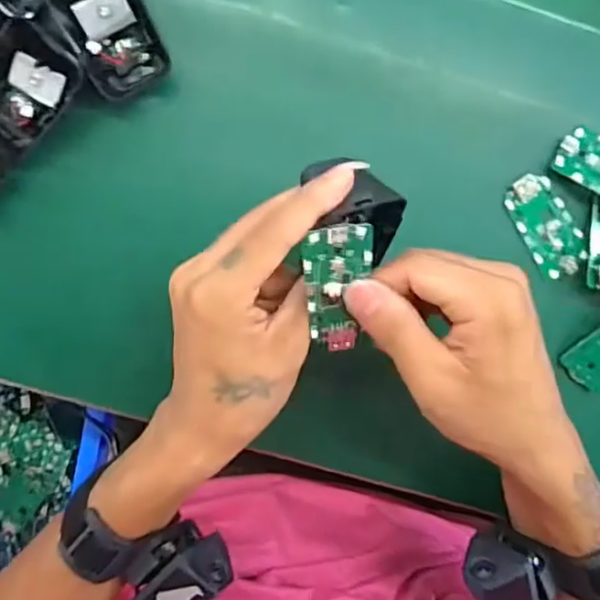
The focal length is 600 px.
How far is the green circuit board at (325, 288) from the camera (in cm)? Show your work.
Edge pixels: (336, 224), (336, 351)
True size ≈ 5.9 cm
Apparent size = 351 − 224 = 127 px
Distance from the camera = focal length × true size / apparent size = 600 × 5.9 / 127 = 27.9 cm
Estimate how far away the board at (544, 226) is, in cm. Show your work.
Edge pixels: (517, 179), (574, 275)
True size ≈ 6.7 cm
Apparent size = √((574 − 517)² + (275 − 179)²) = 112 px
Distance from the camera = focal length × true size / apparent size = 600 × 6.7 / 112 = 35.9 cm
